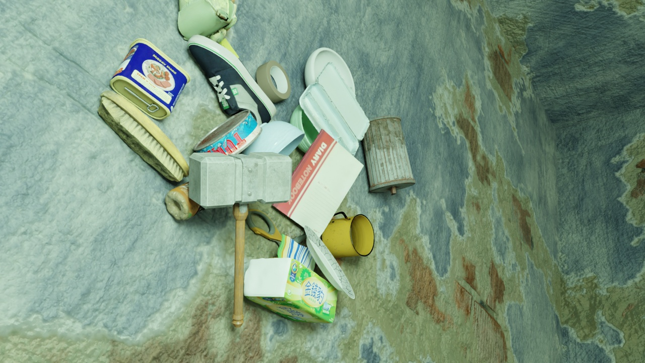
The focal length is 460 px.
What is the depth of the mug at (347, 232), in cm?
112.5
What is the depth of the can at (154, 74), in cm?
82.8
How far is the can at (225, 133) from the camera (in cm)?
88.6
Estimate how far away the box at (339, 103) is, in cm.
113.1
